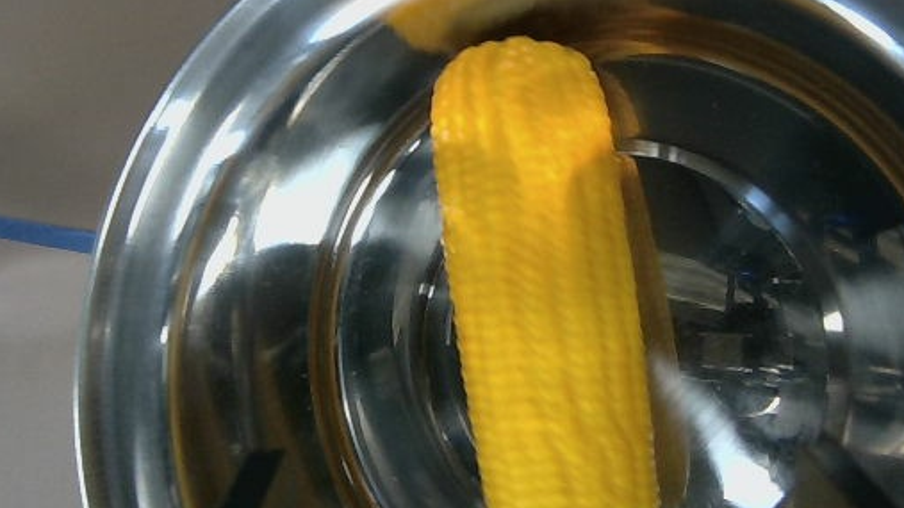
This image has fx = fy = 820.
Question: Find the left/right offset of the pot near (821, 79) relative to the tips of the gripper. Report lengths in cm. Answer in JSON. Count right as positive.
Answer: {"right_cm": 7.2}

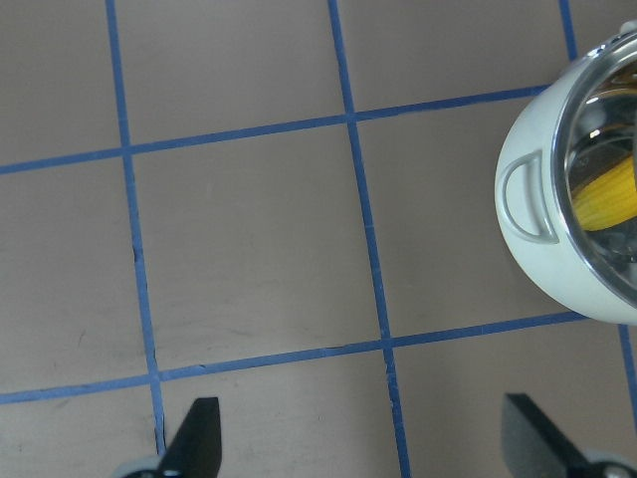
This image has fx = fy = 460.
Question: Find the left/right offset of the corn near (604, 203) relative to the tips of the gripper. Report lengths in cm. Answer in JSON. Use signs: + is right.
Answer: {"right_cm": 23.6}

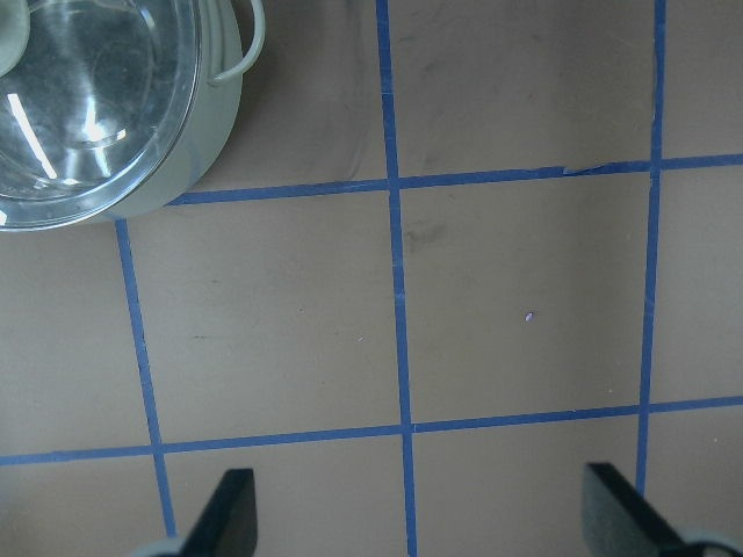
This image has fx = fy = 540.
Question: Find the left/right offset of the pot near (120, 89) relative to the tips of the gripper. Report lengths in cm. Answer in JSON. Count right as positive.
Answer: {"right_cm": -18.5}

